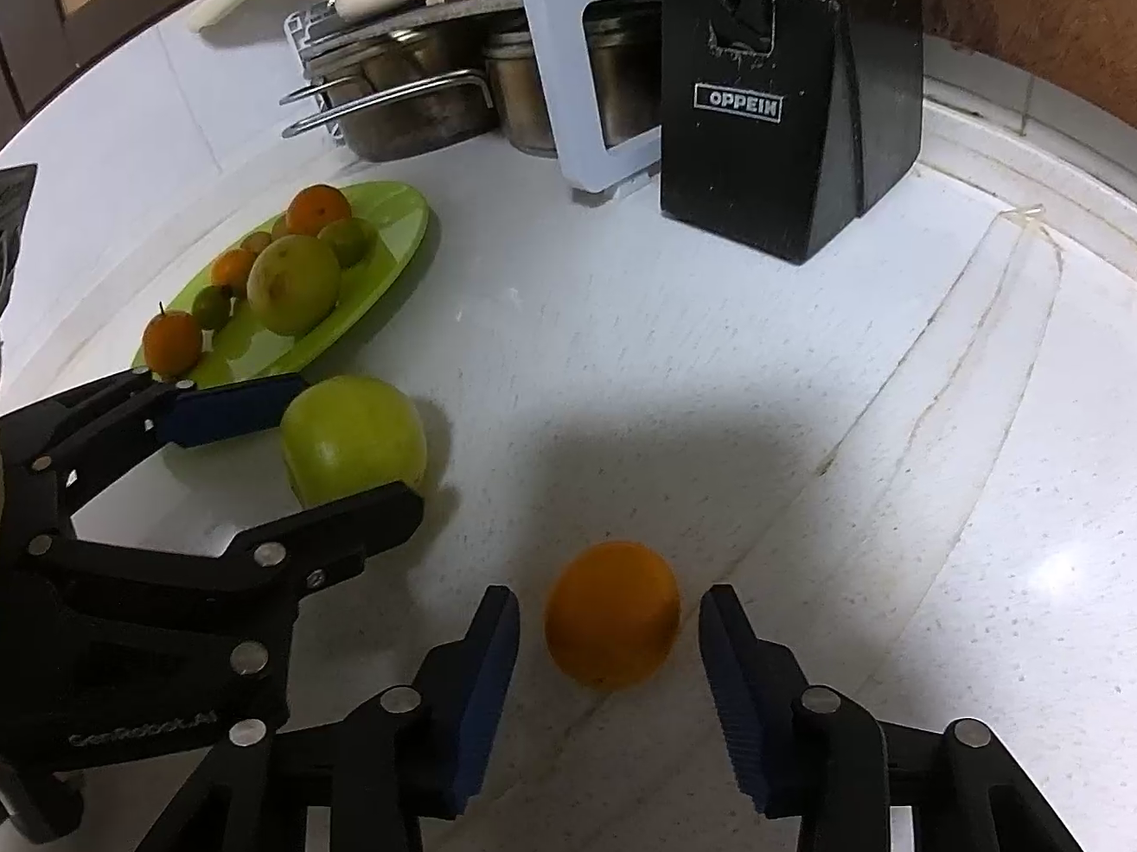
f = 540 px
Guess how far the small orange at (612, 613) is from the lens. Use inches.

Relative to the camera, the small orange at (612, 613) sits at a depth of 4 in.

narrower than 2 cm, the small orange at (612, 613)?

no

